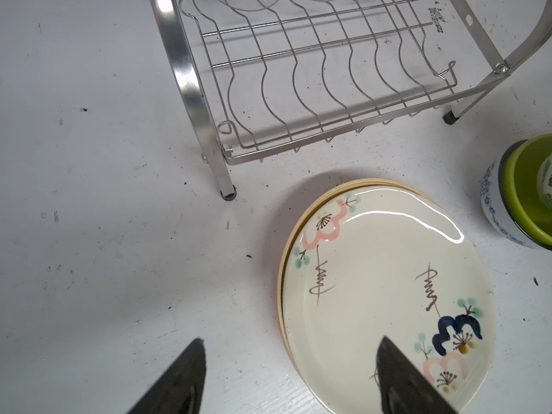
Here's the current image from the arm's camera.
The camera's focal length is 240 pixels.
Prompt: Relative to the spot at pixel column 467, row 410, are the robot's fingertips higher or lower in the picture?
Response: higher

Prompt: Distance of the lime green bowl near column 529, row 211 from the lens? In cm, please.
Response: 23.4 centimetres

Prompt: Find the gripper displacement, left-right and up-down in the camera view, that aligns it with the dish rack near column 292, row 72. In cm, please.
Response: right 0.7 centimetres / up 9.5 centimetres

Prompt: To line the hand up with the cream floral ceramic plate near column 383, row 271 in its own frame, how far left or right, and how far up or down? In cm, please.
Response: right 9.4 centimetres / down 6.9 centimetres

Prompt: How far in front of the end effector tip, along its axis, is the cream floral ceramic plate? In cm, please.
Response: 12.4 centimetres

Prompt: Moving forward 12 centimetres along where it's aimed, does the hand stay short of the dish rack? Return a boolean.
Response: true

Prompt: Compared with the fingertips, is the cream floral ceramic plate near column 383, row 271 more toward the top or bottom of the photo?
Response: top

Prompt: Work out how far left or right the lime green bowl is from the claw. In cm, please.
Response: right 23.4 centimetres

